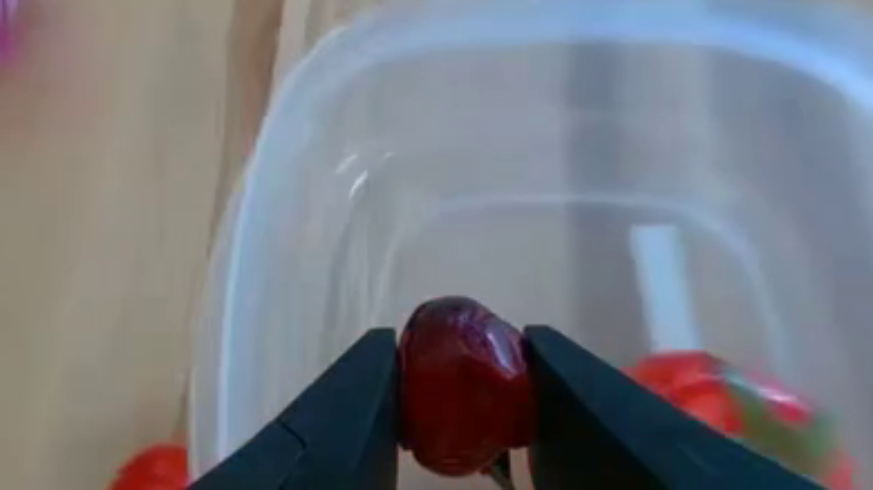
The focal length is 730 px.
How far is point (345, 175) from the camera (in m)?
0.203
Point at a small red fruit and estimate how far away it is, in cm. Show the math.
Pixel: (466, 390)
Edges: (464, 298), (468, 472)
Span in pixels = sqrt((468 - 464)^2 + (472 - 298)^2) = 174 px
Real span ≈ 2.4 cm
Distance from the camera = focal length * real span / span in pixels = 730 * 2.4 / 174 = 10.1 cm
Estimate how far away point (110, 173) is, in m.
0.200
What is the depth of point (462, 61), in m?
0.219
